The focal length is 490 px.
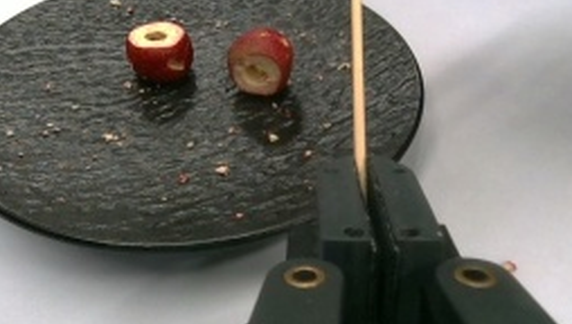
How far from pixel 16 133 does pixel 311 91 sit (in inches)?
5.04

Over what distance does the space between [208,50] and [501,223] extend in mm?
168

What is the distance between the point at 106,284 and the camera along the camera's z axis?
17.2 cm

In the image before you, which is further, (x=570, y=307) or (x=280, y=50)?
(x=280, y=50)

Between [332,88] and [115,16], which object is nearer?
[332,88]

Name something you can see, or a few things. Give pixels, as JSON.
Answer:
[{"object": "wooden skewer", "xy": [354, 37]}]

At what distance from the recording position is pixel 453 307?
0.063 m

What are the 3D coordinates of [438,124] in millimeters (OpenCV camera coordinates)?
(75, -18, 238)

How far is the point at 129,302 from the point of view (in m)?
0.168

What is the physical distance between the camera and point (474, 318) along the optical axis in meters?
0.060

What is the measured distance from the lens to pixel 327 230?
7.9 cm

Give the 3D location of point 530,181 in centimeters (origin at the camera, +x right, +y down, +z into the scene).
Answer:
(10.8, 0.8, 21.1)

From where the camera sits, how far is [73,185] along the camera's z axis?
183 mm

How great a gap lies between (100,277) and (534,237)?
0.542 feet

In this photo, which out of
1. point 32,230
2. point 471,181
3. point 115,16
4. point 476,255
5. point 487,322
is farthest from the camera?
point 115,16

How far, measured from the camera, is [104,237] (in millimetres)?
159

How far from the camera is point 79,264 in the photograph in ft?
0.585

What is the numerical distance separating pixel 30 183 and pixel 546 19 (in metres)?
0.315
